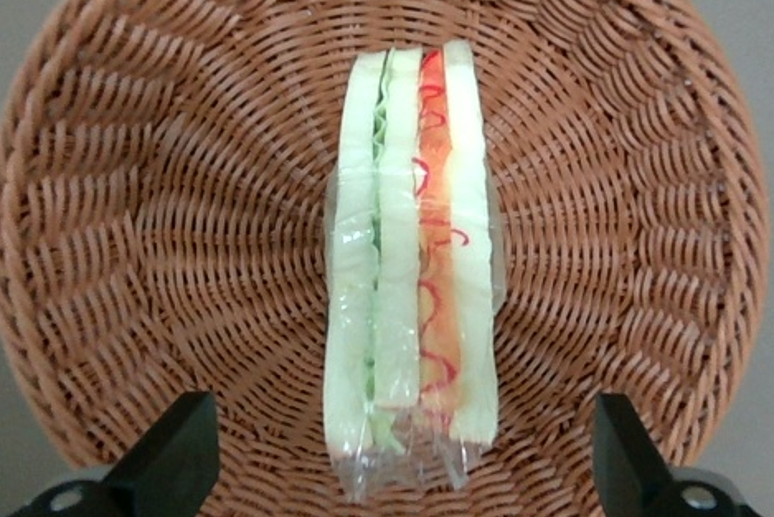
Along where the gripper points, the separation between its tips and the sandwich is 3.1 centimeters.
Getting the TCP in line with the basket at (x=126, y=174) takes 12.8 centimeters to the left and 4.4 centimeters up.
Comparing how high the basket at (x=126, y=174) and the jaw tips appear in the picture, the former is higher.
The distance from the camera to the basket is 27.0 centimeters.
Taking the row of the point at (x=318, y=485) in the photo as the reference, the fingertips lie above it.
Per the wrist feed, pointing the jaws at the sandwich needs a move up.
